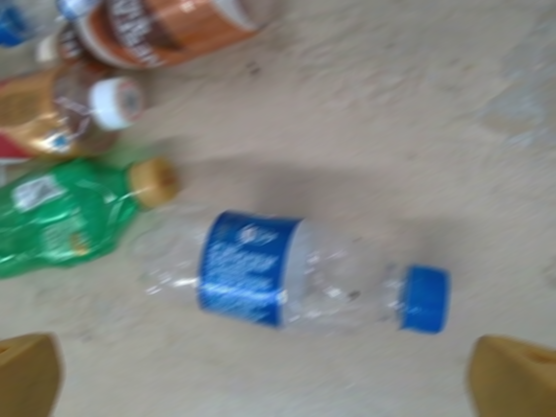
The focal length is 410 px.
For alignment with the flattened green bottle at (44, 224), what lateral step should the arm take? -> left 144 mm
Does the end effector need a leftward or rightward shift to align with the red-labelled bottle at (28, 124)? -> left
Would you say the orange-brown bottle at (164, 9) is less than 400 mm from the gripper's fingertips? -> yes
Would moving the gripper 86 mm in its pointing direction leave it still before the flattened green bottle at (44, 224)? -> yes
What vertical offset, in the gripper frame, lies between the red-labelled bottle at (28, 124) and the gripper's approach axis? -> up 5 mm
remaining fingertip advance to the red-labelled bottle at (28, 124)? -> 173 mm
